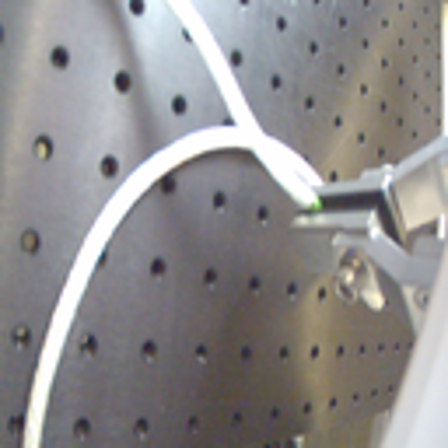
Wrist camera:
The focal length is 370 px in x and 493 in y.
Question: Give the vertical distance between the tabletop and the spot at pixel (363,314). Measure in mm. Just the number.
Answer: 0

